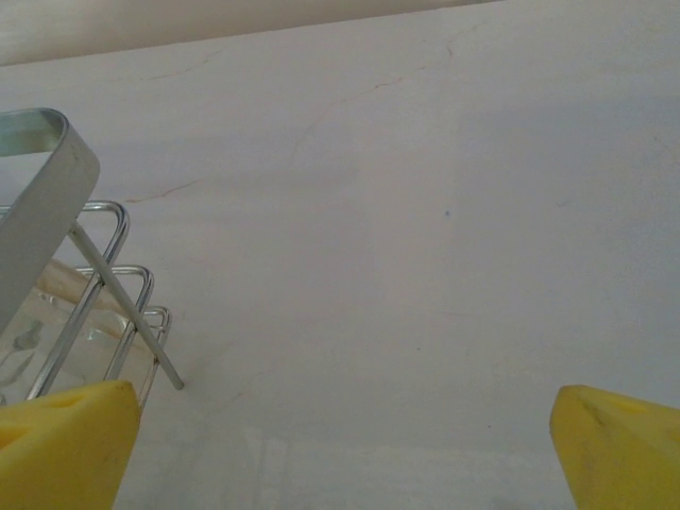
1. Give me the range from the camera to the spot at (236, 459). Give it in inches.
Approximately 6.1 in.
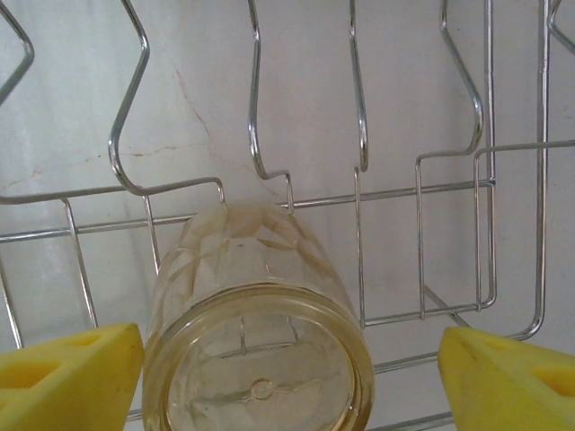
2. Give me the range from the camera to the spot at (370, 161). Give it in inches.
Approximately 7.3 in.
